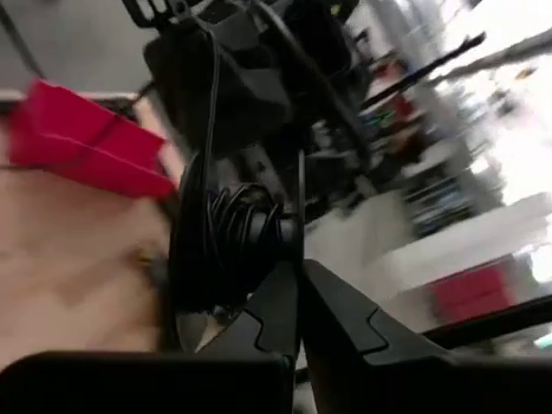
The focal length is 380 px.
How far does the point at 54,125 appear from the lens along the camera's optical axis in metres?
0.610

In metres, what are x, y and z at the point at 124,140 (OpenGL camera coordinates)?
(-0.286, 0.126, -0.710)

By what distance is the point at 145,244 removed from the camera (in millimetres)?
736

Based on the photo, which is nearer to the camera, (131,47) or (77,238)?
(77,238)

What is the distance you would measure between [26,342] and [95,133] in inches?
14.16

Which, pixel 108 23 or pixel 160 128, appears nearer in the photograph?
pixel 160 128

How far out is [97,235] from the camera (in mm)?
647

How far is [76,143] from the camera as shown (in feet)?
1.829

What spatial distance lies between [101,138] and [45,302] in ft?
0.993

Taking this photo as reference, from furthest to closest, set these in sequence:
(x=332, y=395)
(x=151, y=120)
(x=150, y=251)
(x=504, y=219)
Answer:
(x=504, y=219) → (x=151, y=120) → (x=150, y=251) → (x=332, y=395)

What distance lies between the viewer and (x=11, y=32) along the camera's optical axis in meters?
1.673

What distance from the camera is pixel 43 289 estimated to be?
52.3 centimetres

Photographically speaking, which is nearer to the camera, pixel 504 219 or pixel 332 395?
pixel 332 395

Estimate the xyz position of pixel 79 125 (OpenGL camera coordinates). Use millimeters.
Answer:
(-335, 138, -636)

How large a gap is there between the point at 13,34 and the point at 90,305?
5.614 feet

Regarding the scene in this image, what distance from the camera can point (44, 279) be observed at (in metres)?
0.531

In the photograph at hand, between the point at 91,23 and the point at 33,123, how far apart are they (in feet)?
7.082

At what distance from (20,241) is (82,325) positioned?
0.150 metres

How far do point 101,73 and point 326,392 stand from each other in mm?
2415

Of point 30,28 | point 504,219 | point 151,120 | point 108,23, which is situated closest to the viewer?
point 151,120

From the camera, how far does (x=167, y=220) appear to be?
0.826 meters

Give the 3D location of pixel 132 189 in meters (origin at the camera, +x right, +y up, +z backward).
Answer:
(-0.276, 0.033, -0.726)

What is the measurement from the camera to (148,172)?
0.681 metres
